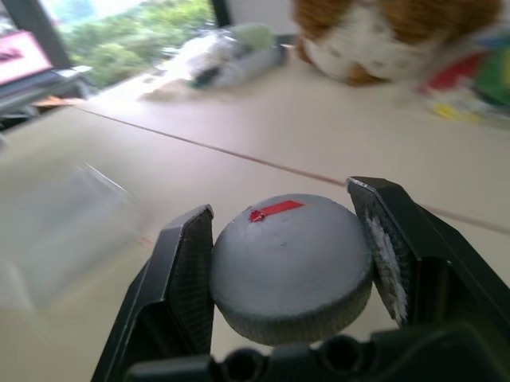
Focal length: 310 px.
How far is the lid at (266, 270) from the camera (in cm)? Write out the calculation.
Physical size ≈ 4.2 cm
Opposite edges: (210, 276), (372, 261)
Size in pixels = √((372 − 210)² + (276 − 261)²) = 163 px
Distance = focal length × physical size ÷ size in pixels = 310 × 4.2 ÷ 163 = 8.0 cm
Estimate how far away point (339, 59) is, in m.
0.349
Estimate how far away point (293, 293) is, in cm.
7.3
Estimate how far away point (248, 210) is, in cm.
10.1
